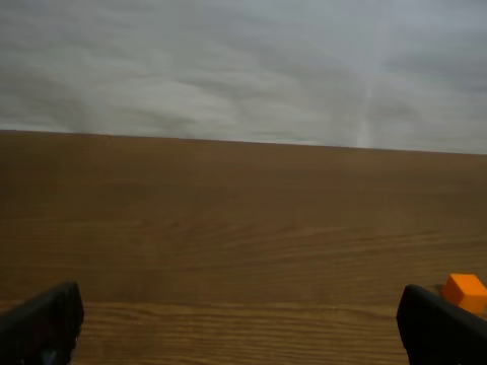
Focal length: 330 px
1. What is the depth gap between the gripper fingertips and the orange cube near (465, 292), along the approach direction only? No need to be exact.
17 centimetres
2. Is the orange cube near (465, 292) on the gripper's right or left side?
right
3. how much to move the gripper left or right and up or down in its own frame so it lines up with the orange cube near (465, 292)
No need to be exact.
right 20 centimetres and down 15 centimetres
